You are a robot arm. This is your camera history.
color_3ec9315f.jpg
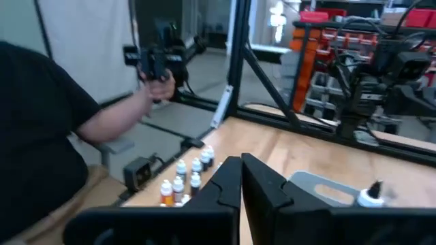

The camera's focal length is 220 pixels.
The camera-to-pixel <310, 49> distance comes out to 227 cm.
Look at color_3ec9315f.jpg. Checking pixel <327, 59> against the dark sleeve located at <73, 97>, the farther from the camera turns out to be pixel <327, 59>.
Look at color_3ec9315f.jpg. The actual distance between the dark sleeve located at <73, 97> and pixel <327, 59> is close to 209 cm.
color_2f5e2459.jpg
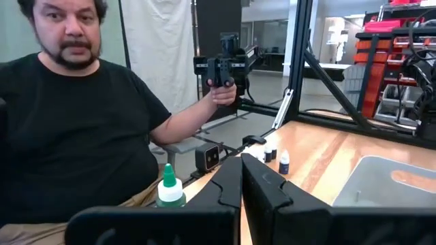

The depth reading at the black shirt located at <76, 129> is 58 cm.
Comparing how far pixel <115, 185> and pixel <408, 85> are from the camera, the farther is pixel <408, 85>.
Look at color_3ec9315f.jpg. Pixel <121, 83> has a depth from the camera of 234 cm.
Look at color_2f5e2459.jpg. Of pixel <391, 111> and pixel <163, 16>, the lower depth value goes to pixel <391, 111>.
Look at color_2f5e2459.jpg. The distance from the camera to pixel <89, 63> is 63 cm.
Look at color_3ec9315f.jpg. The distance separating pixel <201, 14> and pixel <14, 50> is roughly 497 cm.
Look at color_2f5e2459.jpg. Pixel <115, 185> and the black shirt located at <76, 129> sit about 19 cm from each other.
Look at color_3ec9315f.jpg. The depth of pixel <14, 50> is 59 cm.
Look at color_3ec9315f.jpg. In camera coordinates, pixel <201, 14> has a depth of 499 cm.
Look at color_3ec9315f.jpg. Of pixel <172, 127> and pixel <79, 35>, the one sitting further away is pixel <172, 127>.
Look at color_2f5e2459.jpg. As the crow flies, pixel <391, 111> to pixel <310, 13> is 172 cm.
